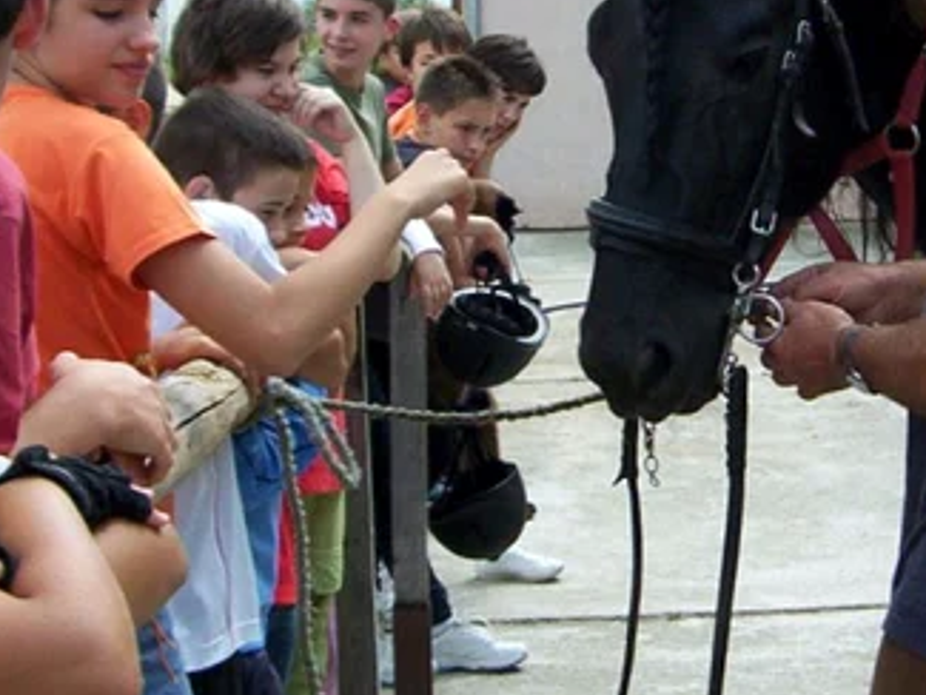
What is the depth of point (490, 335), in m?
3.701
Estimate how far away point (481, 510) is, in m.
4.289
